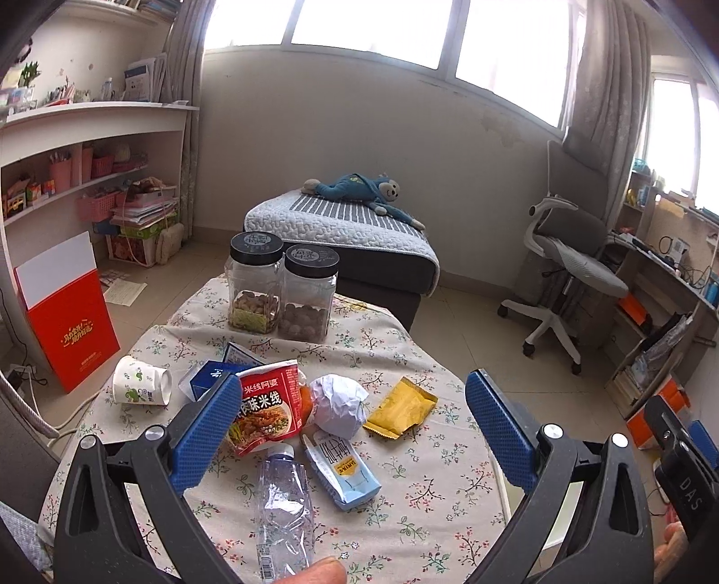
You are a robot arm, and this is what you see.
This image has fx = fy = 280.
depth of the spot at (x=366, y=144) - 113.3 centimetres
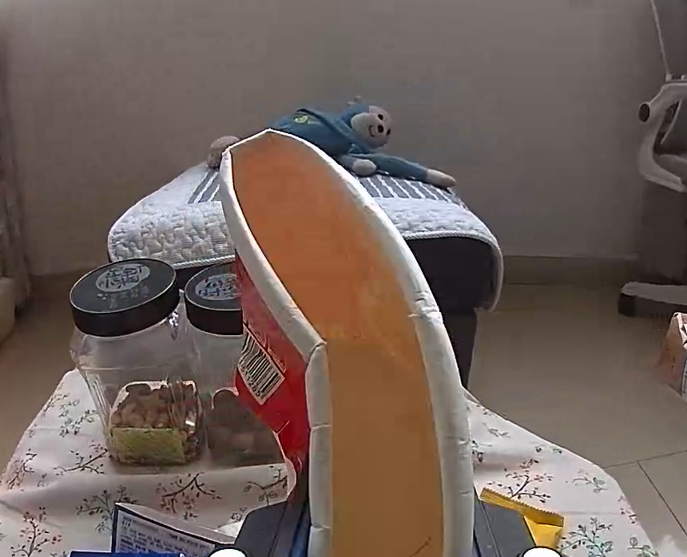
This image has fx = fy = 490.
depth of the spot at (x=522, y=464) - 40.7 centimetres
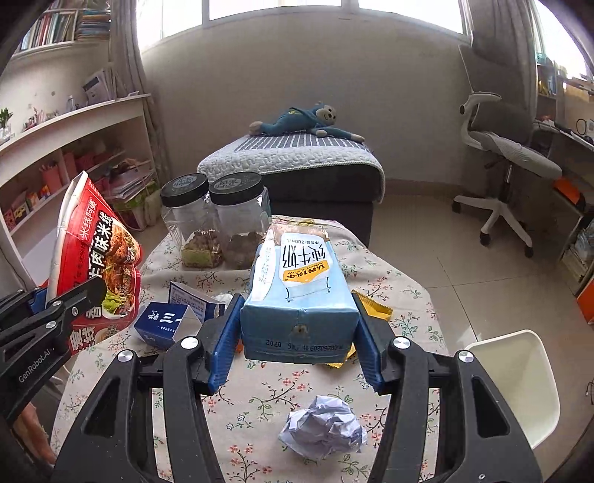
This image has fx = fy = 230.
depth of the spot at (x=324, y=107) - 82.2 centimetres
